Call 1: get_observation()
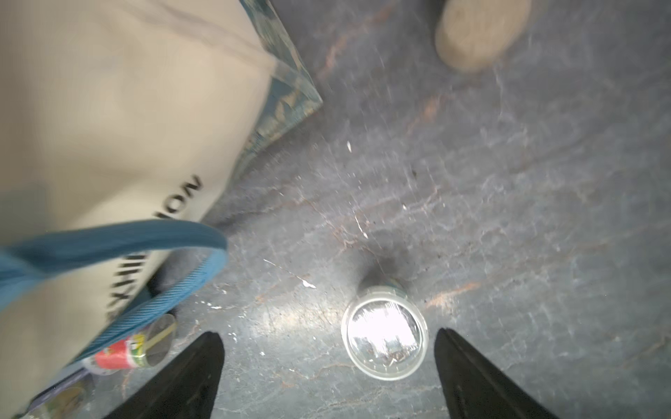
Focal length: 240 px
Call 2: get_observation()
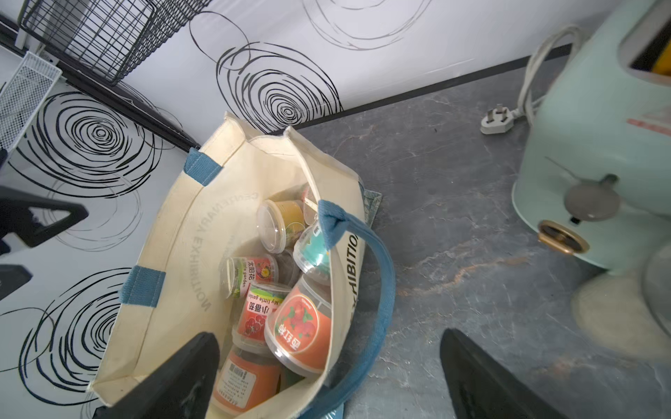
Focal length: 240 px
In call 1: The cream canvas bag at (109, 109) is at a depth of 9.8 centimetres.
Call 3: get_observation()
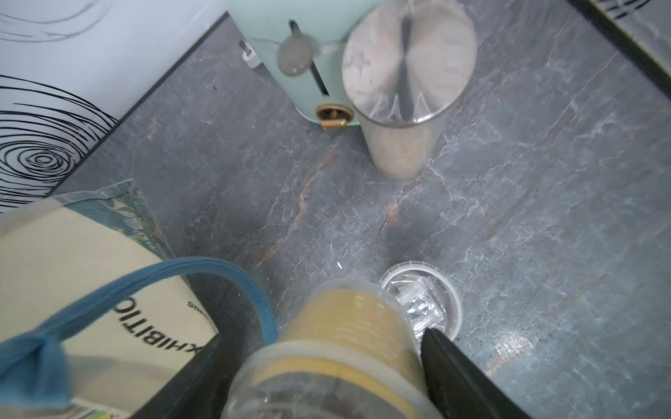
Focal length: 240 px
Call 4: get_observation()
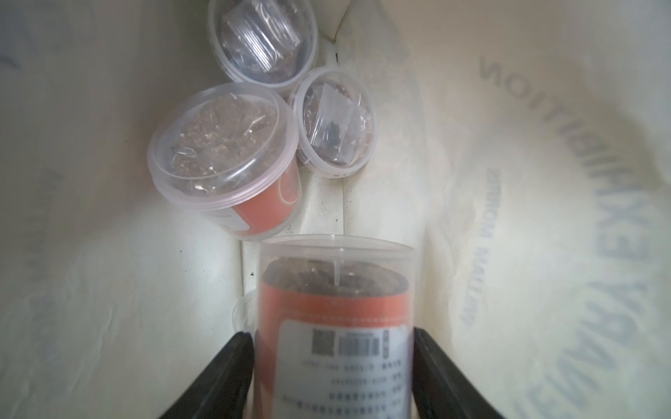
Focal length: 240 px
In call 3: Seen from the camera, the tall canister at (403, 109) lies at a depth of 12.3 centimetres.
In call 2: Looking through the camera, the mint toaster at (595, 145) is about 14.6 centimetres away.
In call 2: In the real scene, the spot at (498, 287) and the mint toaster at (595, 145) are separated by 18.2 centimetres, point to point.
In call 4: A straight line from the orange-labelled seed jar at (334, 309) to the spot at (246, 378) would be 5.1 centimetres long.
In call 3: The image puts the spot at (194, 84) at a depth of 36.5 centimetres.
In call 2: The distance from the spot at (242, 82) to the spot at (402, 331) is 57.6 centimetres.
